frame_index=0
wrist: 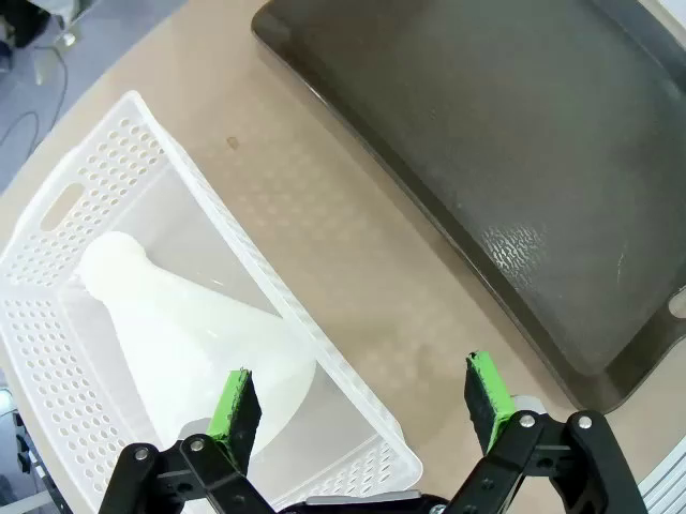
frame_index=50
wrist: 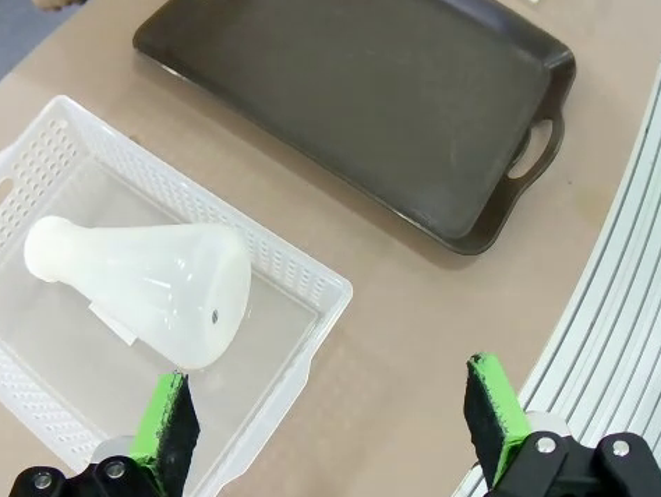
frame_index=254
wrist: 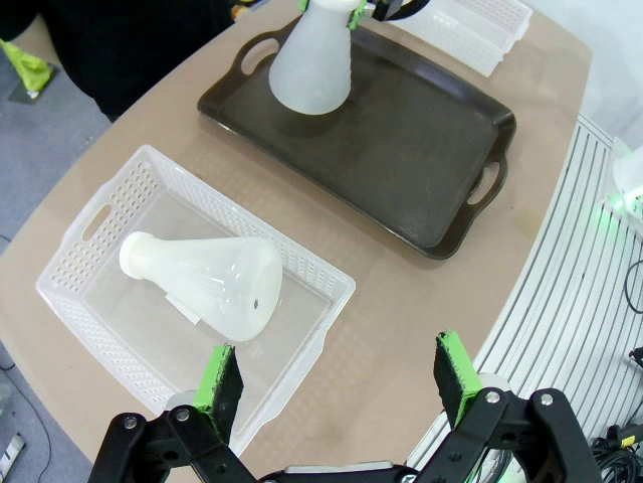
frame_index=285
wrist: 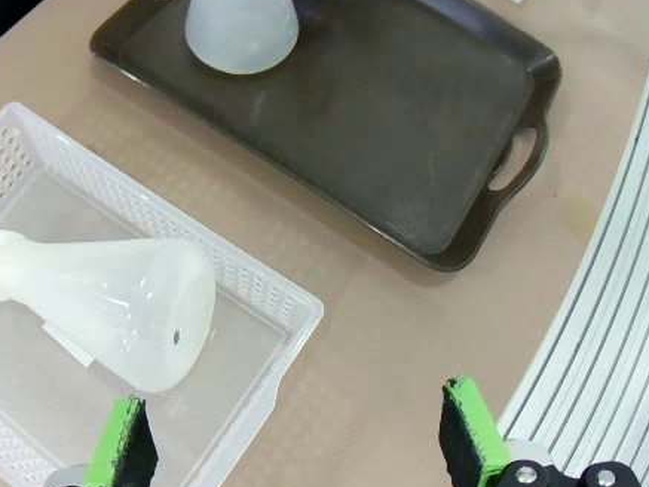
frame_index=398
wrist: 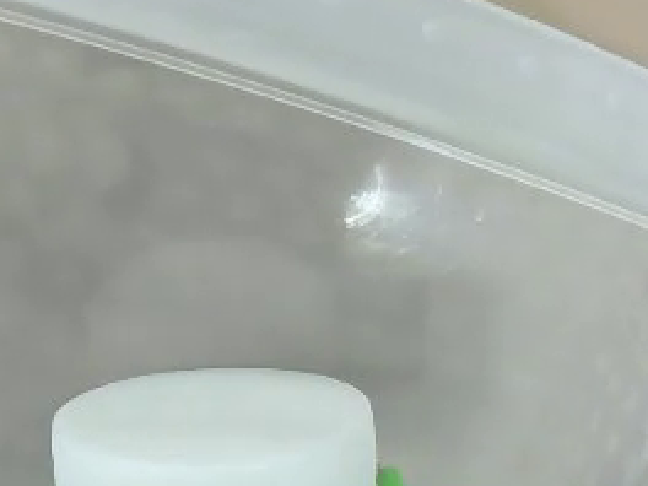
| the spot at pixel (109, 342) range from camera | 16.4 centimetres |
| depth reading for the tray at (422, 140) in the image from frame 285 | 47.0 centimetres |
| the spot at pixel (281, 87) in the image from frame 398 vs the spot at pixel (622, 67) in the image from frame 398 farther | the spot at pixel (281, 87) in the image from frame 398 |
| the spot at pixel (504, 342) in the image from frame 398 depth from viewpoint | 17.4 centimetres |
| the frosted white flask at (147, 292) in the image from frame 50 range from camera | 31.5 centimetres |
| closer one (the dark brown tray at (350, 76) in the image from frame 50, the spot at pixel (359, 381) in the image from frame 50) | the spot at pixel (359, 381) in the image from frame 50 |
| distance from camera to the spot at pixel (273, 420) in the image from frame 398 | 12.9 centimetres |
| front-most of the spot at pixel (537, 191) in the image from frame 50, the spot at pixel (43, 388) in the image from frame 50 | the spot at pixel (43, 388) in the image from frame 50 |
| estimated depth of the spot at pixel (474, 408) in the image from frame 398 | 17.8 centimetres |
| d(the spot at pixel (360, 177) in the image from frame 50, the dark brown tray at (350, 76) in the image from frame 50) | 11.0 centimetres |
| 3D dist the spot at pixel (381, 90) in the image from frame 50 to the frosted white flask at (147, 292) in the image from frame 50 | 29.2 centimetres |
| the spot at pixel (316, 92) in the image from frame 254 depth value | 40.9 centimetres |
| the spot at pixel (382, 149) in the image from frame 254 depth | 46.6 centimetres |
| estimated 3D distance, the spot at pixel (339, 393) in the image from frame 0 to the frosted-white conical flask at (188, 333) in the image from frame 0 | 11.0 centimetres |
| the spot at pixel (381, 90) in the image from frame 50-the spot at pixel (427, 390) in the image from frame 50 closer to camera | the spot at pixel (427, 390) in the image from frame 50 |
